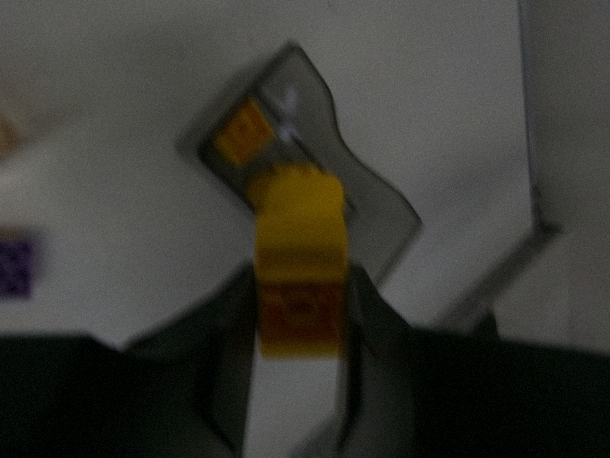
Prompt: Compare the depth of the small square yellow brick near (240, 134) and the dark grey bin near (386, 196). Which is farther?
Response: My answer is the dark grey bin.

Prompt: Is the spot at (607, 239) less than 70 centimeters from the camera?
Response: Yep.

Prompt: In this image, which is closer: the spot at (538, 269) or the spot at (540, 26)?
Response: The spot at (540, 26) is closer to the camera.

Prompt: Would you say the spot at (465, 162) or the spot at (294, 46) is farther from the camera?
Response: The spot at (465, 162) lies farther out.

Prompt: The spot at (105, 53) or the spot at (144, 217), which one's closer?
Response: The spot at (105, 53) is in front.

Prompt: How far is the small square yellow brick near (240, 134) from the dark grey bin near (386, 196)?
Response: Roughly 15 centimeters in a straight line.

